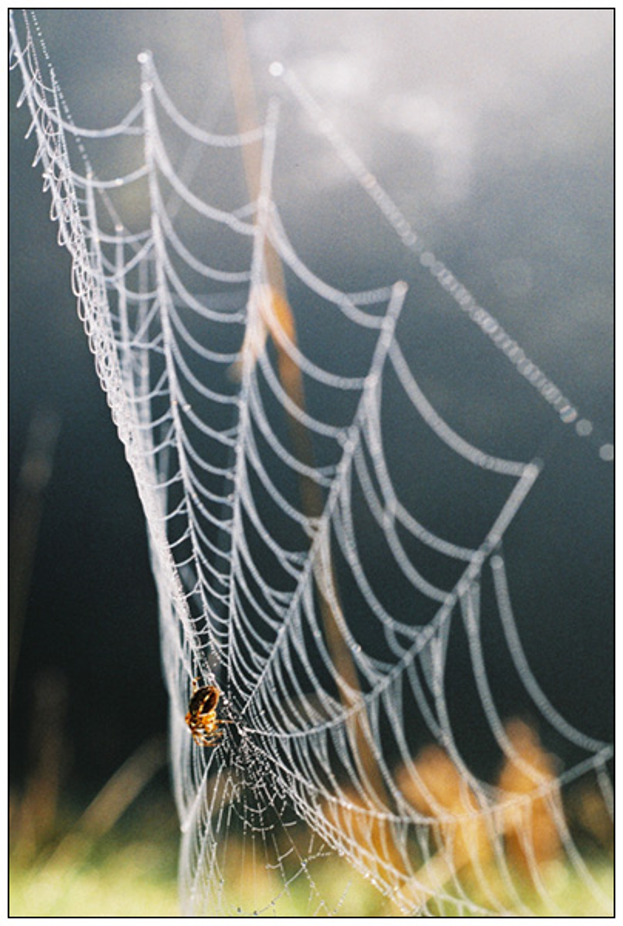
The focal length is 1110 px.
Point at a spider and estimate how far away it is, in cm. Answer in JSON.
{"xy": [204, 715], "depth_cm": 18.7}
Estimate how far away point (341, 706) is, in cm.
17.8
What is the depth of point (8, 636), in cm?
16.7
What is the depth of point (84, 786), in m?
0.192
